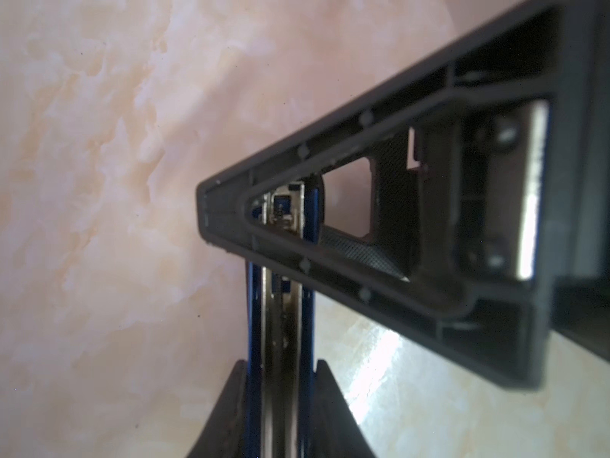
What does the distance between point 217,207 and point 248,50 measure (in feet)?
0.394

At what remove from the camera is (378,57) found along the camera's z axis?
165mm

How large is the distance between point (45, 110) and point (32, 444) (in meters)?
0.146

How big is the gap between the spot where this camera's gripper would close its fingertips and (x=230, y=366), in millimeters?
41

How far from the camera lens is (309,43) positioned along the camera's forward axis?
0.510 ft

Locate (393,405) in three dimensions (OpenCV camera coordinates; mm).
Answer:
(45, 85, 139)

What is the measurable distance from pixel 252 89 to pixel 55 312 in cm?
14.4

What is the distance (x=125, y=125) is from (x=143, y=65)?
34mm

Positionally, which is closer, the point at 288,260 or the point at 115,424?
the point at 288,260

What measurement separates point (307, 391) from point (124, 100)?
155 millimetres

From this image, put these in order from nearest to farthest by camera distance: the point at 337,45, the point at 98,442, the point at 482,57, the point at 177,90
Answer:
the point at 482,57 → the point at 98,442 → the point at 177,90 → the point at 337,45

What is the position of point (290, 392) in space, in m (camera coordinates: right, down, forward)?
(-0.005, 0.049, 0.082)

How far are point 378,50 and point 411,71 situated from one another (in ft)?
0.460

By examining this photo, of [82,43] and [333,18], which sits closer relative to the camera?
[82,43]

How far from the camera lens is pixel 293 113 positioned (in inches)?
5.80

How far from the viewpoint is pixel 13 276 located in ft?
0.346

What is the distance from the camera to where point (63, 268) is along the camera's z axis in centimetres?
11.1

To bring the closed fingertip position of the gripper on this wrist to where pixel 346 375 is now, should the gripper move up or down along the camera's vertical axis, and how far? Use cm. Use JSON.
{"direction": "down", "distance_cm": 2.0}

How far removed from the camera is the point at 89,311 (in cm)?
11.1

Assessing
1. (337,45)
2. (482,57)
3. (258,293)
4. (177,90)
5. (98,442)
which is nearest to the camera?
(482,57)

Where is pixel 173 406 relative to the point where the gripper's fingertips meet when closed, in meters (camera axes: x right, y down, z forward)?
(-0.052, 0.027, 0.021)

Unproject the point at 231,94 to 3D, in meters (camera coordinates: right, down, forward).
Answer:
(-0.042, -0.071, 0.140)

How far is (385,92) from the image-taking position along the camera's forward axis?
0.053m

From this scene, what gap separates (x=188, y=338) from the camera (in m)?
0.120

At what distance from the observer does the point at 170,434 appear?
4.45 inches

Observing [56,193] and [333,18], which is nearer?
[56,193]

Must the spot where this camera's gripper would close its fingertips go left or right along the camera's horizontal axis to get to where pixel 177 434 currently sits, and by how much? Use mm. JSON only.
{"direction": "left", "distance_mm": 49}
